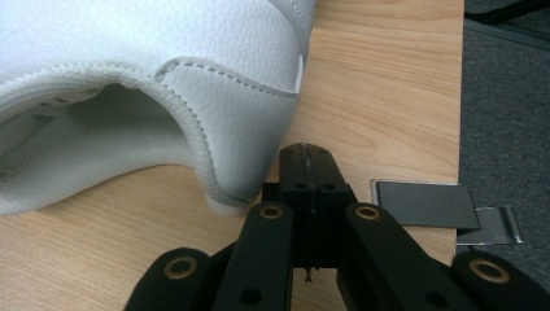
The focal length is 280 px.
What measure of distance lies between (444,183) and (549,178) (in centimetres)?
97.6

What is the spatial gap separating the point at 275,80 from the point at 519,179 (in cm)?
100.0

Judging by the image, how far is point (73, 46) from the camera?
74mm

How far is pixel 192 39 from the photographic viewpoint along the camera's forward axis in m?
0.08

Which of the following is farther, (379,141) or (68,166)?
(379,141)

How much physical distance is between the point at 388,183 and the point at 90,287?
0.14 meters

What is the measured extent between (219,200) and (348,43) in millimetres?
133

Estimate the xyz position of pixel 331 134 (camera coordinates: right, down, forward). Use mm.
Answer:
(30, -12, 148)

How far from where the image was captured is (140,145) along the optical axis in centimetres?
13.5

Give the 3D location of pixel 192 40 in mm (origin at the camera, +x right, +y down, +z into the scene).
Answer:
(-23, -33, 79)

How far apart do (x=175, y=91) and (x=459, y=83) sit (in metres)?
0.17

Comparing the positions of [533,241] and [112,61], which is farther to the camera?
[533,241]

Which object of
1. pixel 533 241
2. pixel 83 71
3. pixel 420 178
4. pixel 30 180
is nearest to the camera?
pixel 83 71

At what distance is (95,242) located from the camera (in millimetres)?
120

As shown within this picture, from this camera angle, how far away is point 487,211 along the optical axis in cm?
13.1

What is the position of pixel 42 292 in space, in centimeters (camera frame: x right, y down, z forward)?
(-9.2, 5.4, 11.1)

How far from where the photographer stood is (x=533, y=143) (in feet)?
2.81

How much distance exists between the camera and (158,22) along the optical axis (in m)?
0.08

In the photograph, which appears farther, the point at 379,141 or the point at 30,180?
the point at 379,141

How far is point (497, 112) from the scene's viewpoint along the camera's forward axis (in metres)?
0.90

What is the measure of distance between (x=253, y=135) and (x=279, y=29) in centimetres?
3.7

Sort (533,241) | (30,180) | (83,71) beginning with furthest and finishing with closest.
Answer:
1. (533,241)
2. (30,180)
3. (83,71)

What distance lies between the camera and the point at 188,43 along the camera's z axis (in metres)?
0.08
